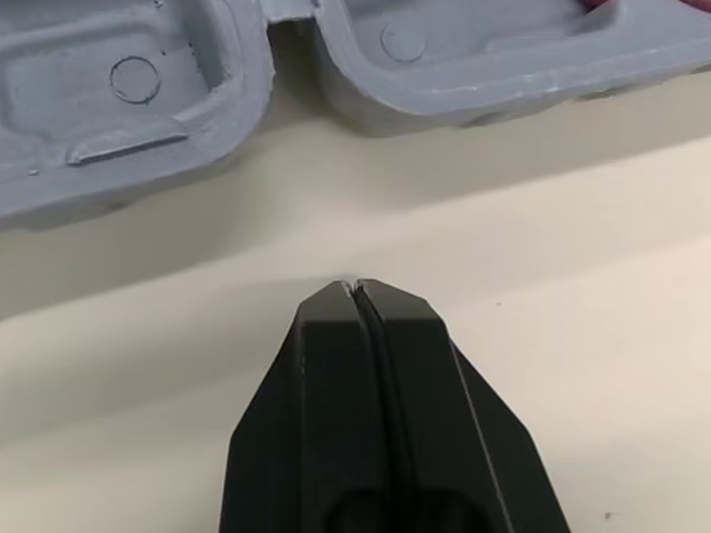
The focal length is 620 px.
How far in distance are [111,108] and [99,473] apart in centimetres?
5.6

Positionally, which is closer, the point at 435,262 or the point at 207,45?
the point at 207,45

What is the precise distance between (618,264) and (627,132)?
0.086 ft

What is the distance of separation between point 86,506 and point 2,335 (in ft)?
0.10

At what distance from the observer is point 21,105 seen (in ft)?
0.29

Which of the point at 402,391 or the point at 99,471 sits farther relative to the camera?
the point at 99,471

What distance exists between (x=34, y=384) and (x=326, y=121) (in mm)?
64

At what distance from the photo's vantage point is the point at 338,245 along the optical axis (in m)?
0.11

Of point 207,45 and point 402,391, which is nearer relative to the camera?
point 402,391

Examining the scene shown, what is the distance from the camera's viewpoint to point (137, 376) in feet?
0.32

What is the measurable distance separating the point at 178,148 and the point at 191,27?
2.5 cm

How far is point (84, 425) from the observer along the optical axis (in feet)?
0.31

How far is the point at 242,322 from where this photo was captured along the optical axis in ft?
0.33

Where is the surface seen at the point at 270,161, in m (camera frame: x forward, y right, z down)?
(0.105, -0.015, -0.018)

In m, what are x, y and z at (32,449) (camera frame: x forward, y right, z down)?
(0.092, -0.049, 0.028)

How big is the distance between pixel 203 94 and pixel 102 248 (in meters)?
0.03

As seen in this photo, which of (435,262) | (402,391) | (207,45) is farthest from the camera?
(435,262)

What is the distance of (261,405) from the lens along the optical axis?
0.07 meters

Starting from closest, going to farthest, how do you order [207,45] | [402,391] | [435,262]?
[402,391] → [207,45] → [435,262]

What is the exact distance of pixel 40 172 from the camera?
7.5 cm

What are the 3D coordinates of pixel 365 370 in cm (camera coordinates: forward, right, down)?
(7.1, 0.1, 1.2)

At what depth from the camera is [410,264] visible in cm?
10.9

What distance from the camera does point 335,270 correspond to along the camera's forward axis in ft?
0.35
